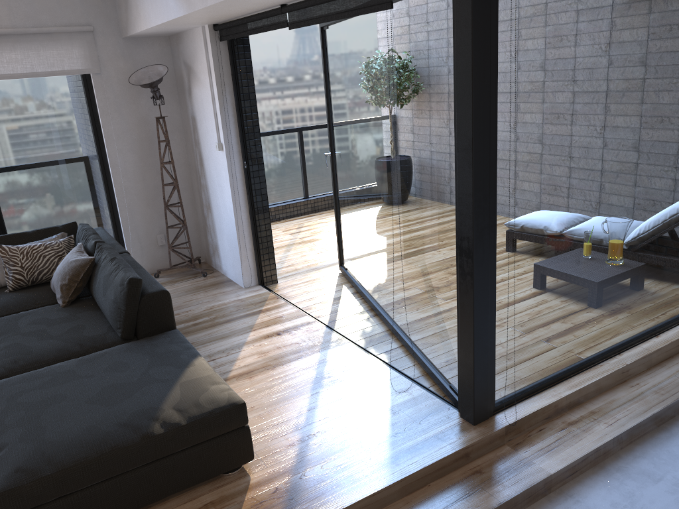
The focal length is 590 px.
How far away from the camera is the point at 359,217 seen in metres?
4.36

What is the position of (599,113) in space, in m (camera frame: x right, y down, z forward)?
(1.25, -0.73, 2.84)

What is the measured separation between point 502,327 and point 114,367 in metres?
1.90

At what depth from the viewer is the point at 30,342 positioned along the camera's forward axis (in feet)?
10.6

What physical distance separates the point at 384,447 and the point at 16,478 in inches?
59.5

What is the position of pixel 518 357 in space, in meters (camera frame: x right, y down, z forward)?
(0.90, 0.47, 2.96)

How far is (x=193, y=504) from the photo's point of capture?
2.47 m

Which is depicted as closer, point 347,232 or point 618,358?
point 618,358

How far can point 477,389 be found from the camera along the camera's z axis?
279cm

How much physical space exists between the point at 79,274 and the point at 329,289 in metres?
1.90

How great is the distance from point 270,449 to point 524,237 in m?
1.56

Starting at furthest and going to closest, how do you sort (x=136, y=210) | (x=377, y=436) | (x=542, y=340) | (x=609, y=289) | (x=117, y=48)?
(x=136, y=210) > (x=117, y=48) > (x=609, y=289) > (x=542, y=340) > (x=377, y=436)

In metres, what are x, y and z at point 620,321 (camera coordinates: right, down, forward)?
(1.61, 0.33, 3.37)

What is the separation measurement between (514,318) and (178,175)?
3.60 meters

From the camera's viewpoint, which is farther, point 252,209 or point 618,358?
point 252,209

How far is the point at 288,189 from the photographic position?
7.26 metres

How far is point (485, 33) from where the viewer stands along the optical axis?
2.31 meters

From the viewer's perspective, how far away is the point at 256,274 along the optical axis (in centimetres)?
493

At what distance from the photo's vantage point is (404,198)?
132 inches

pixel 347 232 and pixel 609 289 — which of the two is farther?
pixel 347 232

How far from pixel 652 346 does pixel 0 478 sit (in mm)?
3351

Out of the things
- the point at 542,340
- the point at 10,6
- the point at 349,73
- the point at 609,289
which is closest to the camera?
the point at 542,340

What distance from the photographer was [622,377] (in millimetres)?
3275
